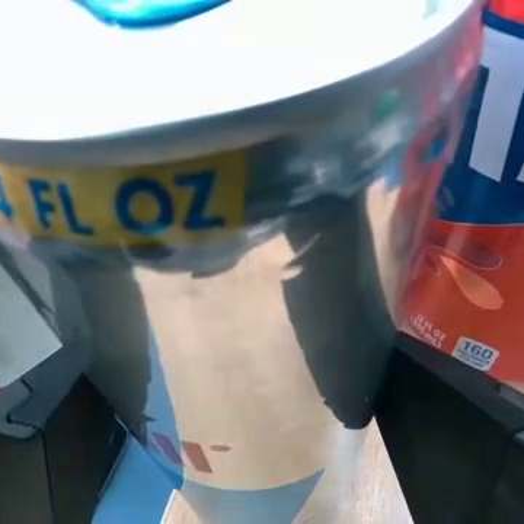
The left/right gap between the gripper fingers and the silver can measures 5 millimetres to the left.
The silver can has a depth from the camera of 61 millimetres.
